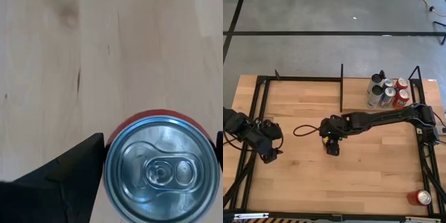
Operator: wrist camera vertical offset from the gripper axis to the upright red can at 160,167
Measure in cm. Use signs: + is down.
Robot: +0.2
